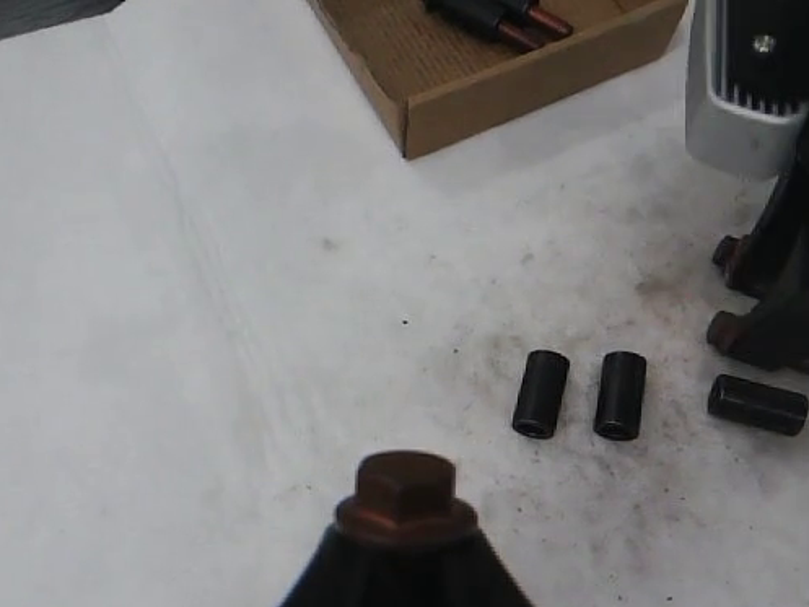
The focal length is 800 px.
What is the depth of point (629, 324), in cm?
35.9
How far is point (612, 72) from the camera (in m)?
0.415
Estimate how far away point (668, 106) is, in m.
0.412
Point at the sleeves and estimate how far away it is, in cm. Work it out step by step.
Pixel: (542, 394)
Edges: (531, 436), (550, 352)
Span in pixels = √((550 - 531)² + (436 - 352)²) = 86 px
Real span ≈ 3.6 cm
Depth = focal length · real span / span in pixels = 800 · 3.6 / 86 = 33.5 cm
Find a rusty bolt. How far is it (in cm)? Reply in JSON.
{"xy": [406, 489], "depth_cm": 10.5}
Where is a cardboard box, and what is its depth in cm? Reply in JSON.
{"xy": [515, 74], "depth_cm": 37.8}
